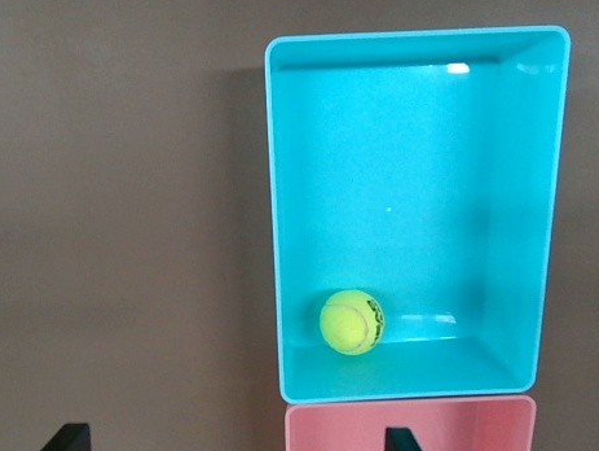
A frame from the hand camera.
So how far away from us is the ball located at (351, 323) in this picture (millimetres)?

497

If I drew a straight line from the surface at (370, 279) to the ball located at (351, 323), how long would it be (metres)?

0.069

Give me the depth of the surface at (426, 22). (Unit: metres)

0.498

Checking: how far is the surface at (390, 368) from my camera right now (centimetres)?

51.3

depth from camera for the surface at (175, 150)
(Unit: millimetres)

505

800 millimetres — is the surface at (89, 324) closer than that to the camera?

yep

